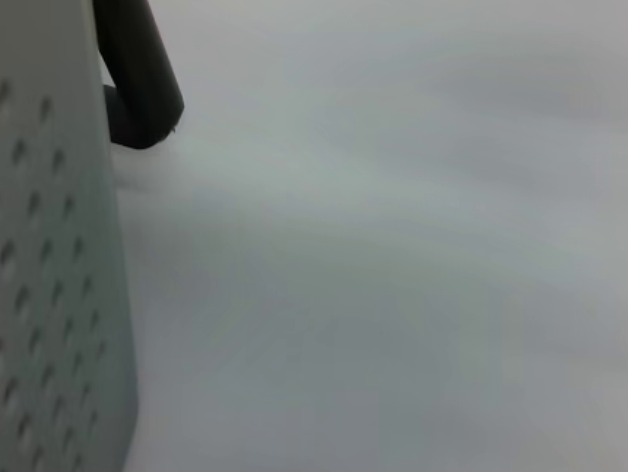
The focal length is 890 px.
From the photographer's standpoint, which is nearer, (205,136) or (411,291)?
(411,291)

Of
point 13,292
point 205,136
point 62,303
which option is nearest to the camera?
point 13,292

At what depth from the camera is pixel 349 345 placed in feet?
0.813

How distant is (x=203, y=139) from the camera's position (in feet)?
1.004

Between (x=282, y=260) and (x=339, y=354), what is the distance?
0.038m

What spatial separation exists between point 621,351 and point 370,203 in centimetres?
8.7

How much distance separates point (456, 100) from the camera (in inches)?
12.83

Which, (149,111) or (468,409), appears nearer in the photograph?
(468,409)

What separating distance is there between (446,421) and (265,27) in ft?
0.609

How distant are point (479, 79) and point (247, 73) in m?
0.086

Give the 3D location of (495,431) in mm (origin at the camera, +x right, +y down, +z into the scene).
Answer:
(47, 51, 231)

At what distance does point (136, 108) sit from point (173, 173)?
3.3 cm

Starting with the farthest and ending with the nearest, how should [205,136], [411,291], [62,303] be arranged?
[205,136] → [411,291] → [62,303]

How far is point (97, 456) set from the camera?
185 mm

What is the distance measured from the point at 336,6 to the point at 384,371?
17.8 cm

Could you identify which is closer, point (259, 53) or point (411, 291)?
point (411, 291)

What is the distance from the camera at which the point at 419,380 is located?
0.241 meters

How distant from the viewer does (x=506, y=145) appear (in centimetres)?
31.0

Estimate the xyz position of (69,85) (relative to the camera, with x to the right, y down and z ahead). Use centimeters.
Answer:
(-3.8, -2.4, 14.0)

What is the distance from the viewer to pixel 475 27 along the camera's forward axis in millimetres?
358

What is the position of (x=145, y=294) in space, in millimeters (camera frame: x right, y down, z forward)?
(-49, 17, 257)

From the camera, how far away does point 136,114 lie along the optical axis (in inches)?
10.56

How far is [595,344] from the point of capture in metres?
0.252
